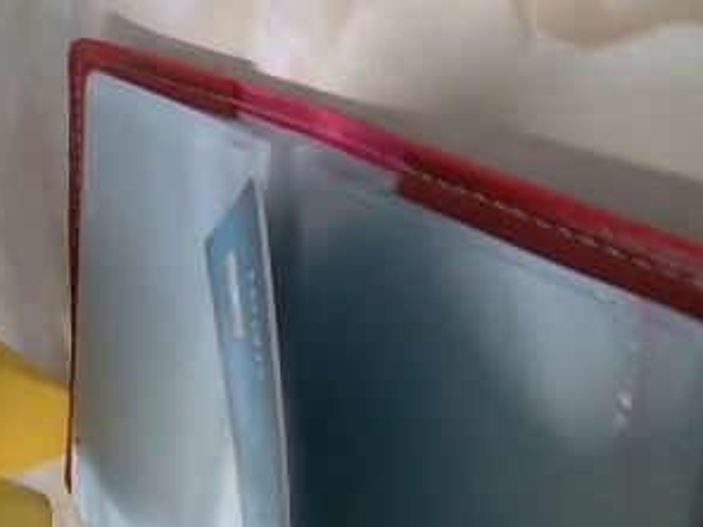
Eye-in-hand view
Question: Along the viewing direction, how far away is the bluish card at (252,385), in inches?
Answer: 5.1 in

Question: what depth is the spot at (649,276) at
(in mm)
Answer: 89 mm

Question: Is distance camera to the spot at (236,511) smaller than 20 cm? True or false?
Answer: true

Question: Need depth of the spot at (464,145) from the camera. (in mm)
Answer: 110 mm

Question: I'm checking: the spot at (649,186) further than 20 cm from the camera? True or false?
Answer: false

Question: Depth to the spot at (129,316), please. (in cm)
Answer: 17.2 cm

